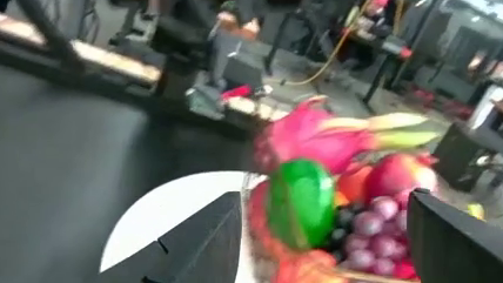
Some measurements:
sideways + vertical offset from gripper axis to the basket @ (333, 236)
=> Move 0.9 inches to the right and 5.5 inches down.
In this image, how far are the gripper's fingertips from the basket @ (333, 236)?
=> About 9.5 inches straight-line.
